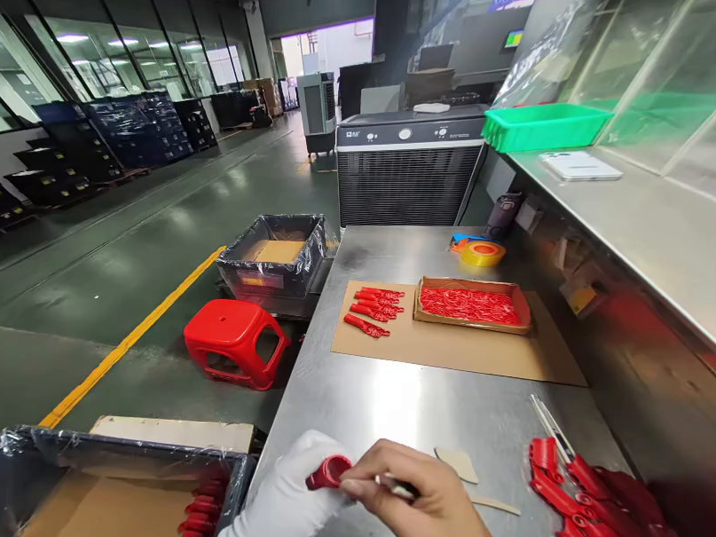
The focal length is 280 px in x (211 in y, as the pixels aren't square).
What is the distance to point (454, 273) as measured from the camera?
1.001m

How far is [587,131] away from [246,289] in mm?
1189

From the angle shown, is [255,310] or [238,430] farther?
[255,310]

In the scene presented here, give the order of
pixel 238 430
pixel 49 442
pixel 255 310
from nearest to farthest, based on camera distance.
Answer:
pixel 49 442 < pixel 238 430 < pixel 255 310

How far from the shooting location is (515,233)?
1.035 m

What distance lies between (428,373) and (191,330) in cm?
98.1

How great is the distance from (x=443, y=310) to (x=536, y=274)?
0.311m

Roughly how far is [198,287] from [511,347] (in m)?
1.889

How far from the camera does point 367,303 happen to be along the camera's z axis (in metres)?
0.786

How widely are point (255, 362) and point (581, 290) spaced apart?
1.108m

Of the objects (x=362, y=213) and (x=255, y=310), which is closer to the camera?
(x=255, y=310)

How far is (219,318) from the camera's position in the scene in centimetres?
112.2

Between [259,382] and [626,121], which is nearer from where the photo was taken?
[626,121]

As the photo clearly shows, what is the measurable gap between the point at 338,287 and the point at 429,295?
25.5cm

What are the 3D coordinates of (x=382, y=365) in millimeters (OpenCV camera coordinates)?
(49, 288, 645)

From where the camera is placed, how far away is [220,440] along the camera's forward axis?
0.673 metres

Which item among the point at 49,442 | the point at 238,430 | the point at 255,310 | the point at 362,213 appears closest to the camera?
the point at 49,442

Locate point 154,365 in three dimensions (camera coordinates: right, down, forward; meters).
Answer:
(-1.189, 0.758, 1.407)

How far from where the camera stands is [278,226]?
146.5 cm

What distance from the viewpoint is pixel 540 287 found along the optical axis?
864 millimetres

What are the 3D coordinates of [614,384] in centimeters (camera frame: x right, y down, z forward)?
(42.7, 26.7, 58.2)

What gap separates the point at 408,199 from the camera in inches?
58.04

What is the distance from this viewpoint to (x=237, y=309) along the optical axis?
3.771 feet
